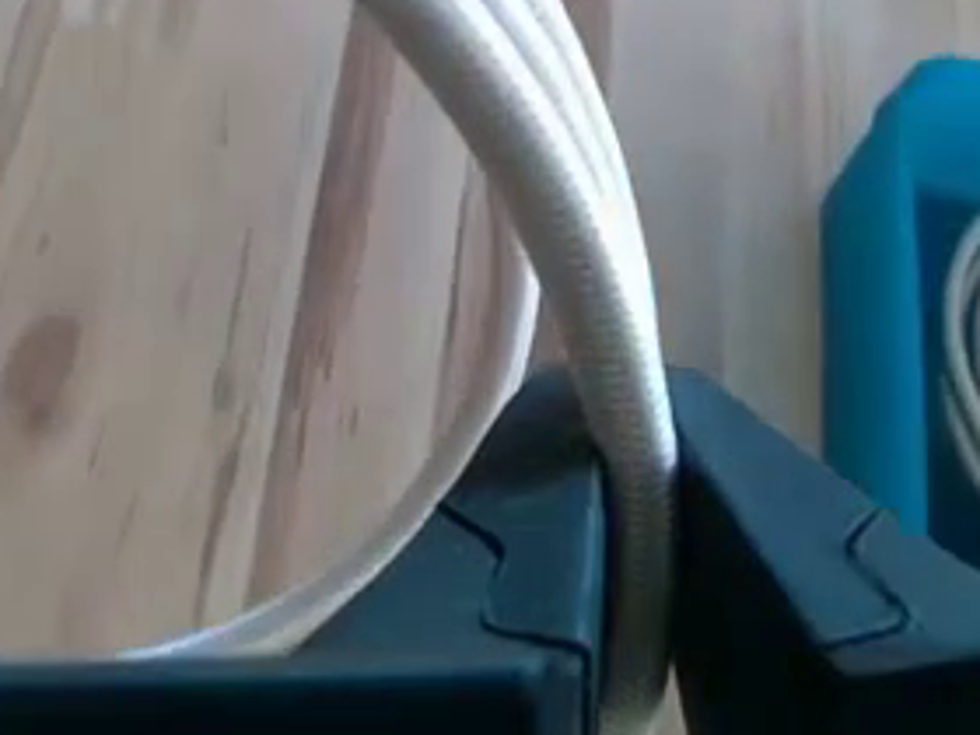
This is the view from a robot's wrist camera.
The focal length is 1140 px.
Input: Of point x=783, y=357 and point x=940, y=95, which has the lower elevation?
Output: point x=783, y=357
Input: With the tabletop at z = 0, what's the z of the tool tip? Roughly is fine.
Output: 22 cm
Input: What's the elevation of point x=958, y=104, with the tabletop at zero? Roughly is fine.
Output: 5 cm
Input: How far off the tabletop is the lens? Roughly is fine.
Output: 33 cm
